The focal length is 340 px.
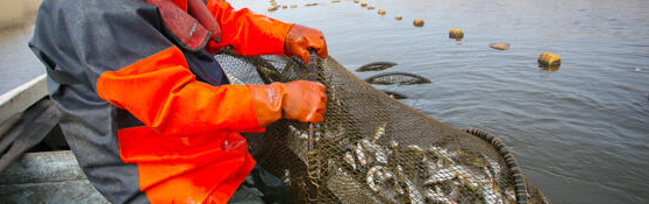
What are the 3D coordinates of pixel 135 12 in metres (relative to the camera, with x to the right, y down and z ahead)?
(-0.88, -0.42, 1.57)

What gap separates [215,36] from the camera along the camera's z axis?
234cm

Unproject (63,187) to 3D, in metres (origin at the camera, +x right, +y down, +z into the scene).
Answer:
(-1.83, 0.60, 2.40)

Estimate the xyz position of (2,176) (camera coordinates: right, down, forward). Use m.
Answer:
(-2.24, 0.52, 2.38)

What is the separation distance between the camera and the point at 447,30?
12.1 m

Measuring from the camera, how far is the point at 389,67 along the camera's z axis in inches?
340

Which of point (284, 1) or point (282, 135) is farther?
point (284, 1)

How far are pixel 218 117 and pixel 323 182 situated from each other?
0.83 m

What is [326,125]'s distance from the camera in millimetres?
2102

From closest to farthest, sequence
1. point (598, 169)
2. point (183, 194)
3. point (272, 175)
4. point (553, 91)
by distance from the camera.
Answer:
point (183, 194) < point (272, 175) < point (598, 169) < point (553, 91)

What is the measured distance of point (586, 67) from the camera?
7.05 metres

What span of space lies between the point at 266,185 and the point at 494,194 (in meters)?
1.69

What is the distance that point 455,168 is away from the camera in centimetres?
260

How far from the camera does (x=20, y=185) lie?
7.85 ft

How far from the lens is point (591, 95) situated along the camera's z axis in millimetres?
5782

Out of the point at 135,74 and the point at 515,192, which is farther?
the point at 515,192

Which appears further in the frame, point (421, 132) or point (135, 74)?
point (421, 132)

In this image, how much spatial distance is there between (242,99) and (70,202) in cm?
174

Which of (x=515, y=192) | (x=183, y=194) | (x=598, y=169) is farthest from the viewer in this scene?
(x=598, y=169)

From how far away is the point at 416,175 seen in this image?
2.43 m

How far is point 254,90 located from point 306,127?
517 mm

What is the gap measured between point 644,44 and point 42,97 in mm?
11790

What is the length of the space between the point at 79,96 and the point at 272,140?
120 centimetres
